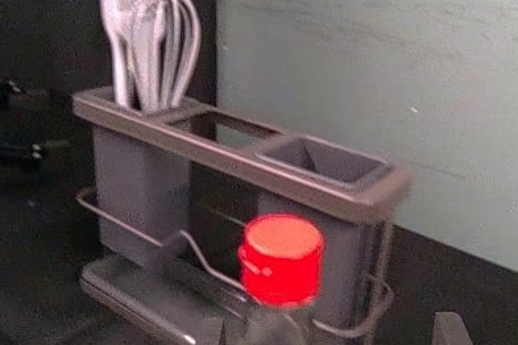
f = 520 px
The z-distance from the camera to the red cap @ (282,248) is 19 cm.
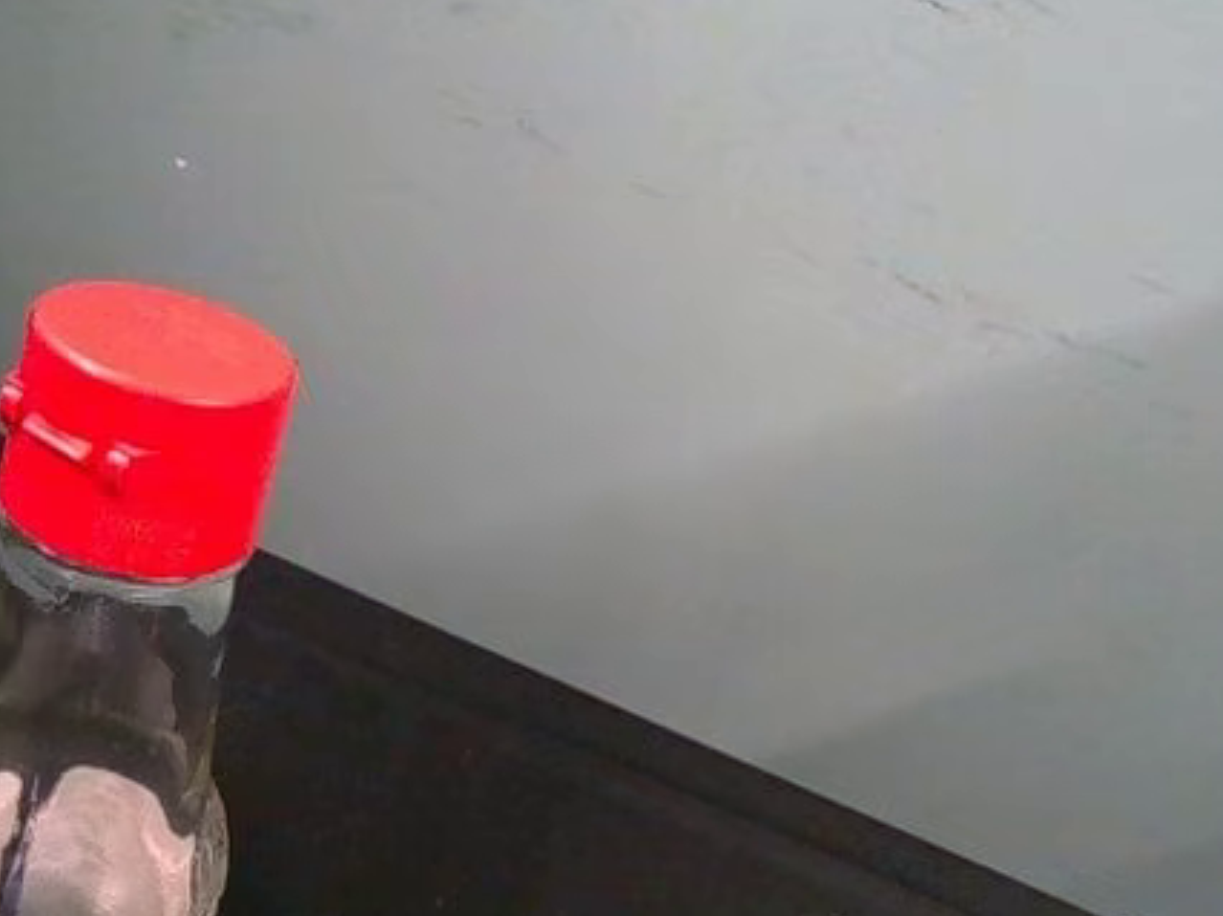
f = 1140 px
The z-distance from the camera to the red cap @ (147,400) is 11 cm.
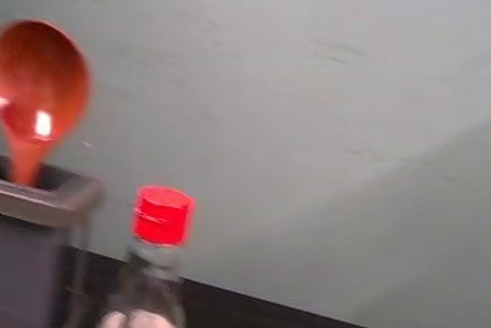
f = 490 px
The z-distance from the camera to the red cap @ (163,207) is 25 cm.
